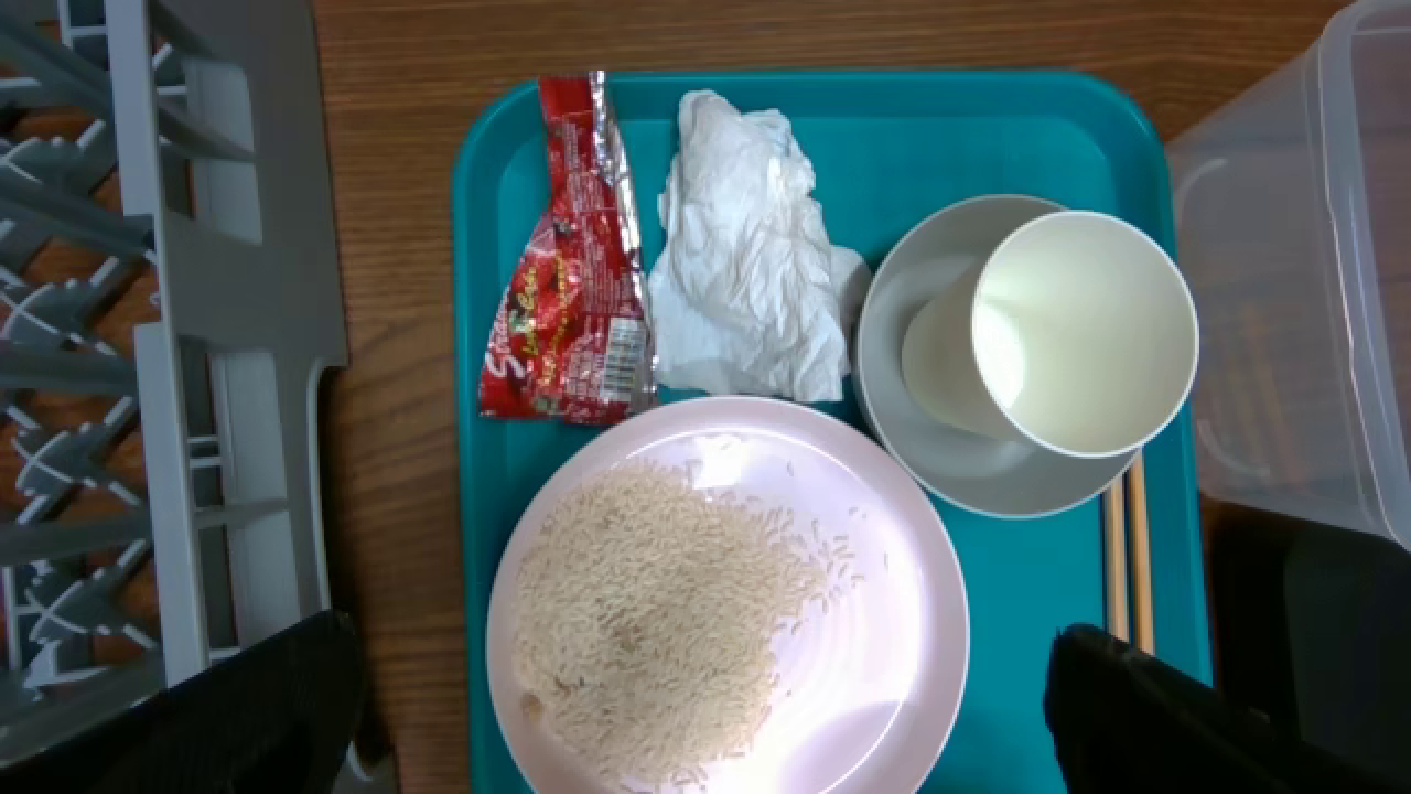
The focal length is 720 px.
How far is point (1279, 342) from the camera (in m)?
0.26
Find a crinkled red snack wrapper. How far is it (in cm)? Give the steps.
Location: (565, 371)
Edge pixels: (566, 78), (566, 420)
Apparent size = 420 - 78 = 342 px
Physical size ~ 12.6 cm
Distance = focal length * physical size / apparent size = 720 * 12.6 / 342 = 26.5 cm
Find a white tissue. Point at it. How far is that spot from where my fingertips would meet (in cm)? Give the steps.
Where the fingertips would meet: pixel (700, 651), depth ~ 9.5 cm
White tissue: pixel (757, 287), depth ~ 27.4 cm
Forward = object depth - fingertip depth = 27.4 - 9.5 = 17.9 cm
Right of the fingertips ~ 2.0 cm
Down from the fingertips ~ -7.6 cm
Distance = sqrt(forward**2 + right**2 + down**2) = sqrt(17.9**2 + 2.0**2 + (-7.6)**2) = 19.5 cm
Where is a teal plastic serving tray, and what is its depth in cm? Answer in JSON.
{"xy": [922, 140], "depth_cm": 31.2}
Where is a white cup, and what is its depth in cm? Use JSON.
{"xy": [1050, 349], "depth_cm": 28.0}
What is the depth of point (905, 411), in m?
0.29
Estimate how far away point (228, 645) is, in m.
0.21
